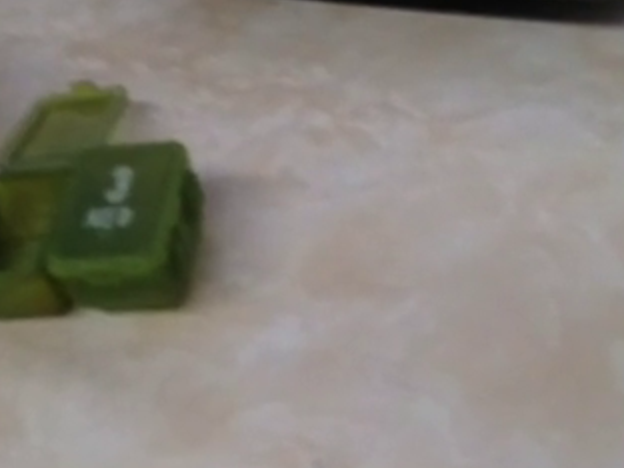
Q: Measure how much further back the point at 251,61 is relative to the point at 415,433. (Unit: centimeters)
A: The difference in camera distance, the point at 251,61 minus the point at 415,433, is 10.9 cm.
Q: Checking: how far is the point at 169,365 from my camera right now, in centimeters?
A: The camera is separated from the point at 169,365 by 22.6 cm.
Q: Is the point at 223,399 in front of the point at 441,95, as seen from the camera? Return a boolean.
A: True
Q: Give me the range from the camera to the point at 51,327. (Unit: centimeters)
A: The depth of the point at 51,327 is 24.1 cm.
